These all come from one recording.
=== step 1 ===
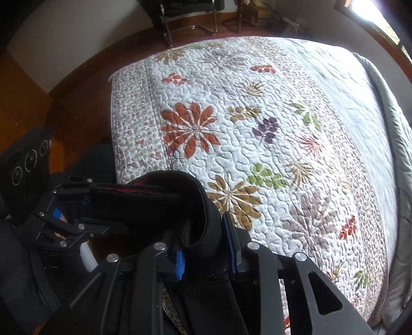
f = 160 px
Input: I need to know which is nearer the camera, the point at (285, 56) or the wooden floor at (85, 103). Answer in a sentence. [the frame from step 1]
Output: The closer one is the point at (285, 56).
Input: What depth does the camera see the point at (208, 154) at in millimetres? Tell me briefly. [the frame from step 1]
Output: Maybe 380 millimetres.
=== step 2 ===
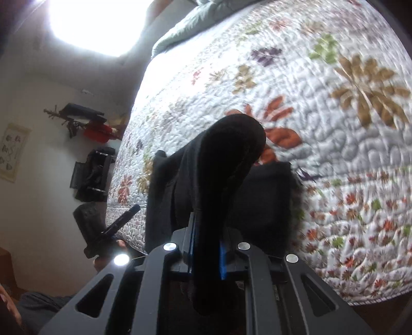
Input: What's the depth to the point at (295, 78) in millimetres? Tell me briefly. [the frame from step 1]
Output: Approximately 456 millimetres.
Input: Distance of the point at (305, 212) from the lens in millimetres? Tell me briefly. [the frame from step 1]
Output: Around 330 millimetres.
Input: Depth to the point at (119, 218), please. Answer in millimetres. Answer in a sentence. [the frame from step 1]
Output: It's about 132 millimetres away.
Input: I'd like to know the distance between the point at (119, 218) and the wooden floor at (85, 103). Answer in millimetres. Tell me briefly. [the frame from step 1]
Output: Best guess: 1688 millimetres.
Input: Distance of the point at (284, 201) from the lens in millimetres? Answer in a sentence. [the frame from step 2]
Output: It's roughly 163 millimetres from the lens.
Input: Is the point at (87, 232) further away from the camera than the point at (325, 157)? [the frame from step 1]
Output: No.
